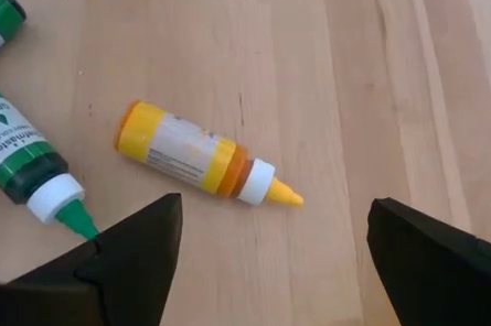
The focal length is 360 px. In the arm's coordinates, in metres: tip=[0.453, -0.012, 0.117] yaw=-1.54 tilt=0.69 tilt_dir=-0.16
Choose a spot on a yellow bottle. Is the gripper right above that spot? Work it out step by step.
Yellow bottle: pixel (204, 166)
Going straight down, the gripper lands at: (229, 238)
Error right in the image: about -0.019 m
Error up in the image: about 0.039 m
Image right, in the arm's axes = (cos(yaw), sin(yaw)) = (cos(-1.54), sin(-1.54)) = (0.031, -1.000)
Image up, in the arm's axes = (-sin(yaw), cos(yaw)) = (1.000, 0.031)
Move = error right * image right + error up * image up = -0.019 * (0.031, -1.000) + 0.039 * (1.000, 0.031) = (0.038, 0.020) m
Target = tip + move = (0.453, -0.012) + (0.038, 0.020) = (0.491, 0.008) m
Length of the move = sqrt(0.038^2 + 0.020^2) = 0.043 m
Lined up (within 0.02 m)? 0.043 >= 0.02, so no
